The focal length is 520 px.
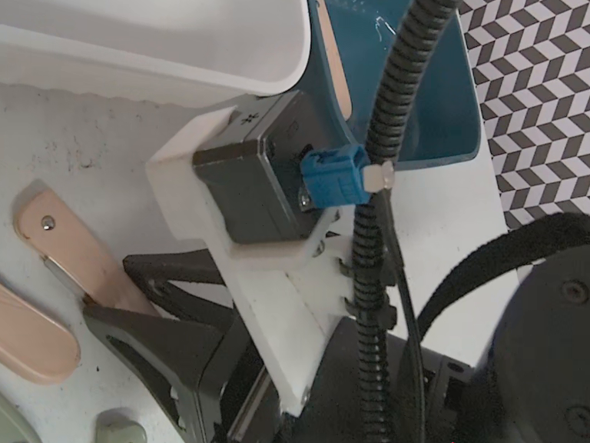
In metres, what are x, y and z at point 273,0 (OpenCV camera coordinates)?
(-0.012, -0.124, 0.297)

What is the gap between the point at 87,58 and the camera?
183mm

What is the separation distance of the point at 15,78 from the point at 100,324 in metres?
0.106

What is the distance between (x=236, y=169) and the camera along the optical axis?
0.132 m

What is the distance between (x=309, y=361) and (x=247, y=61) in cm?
19.0

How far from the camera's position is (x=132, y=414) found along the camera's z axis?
252 mm

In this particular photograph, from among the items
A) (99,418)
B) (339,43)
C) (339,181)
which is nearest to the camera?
(339,181)

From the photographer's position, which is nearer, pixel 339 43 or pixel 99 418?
pixel 99 418

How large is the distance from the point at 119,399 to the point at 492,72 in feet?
2.275

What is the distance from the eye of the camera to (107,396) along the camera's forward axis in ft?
0.798

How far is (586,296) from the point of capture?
0.117 metres

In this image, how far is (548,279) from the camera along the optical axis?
120mm

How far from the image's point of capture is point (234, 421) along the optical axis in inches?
7.01

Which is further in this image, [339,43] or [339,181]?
[339,43]

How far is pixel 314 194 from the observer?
137 mm

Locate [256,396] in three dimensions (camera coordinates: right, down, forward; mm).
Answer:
(-13, 54, 180)

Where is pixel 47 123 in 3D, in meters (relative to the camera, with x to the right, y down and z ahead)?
(-0.116, -0.043, 0.234)

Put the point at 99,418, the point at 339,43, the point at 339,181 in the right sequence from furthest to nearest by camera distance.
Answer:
the point at 339,43 → the point at 99,418 → the point at 339,181

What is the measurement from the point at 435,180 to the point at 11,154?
1.463 feet

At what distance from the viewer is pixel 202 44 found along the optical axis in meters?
0.313

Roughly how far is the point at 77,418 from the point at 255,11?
225mm

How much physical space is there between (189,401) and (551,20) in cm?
71.3
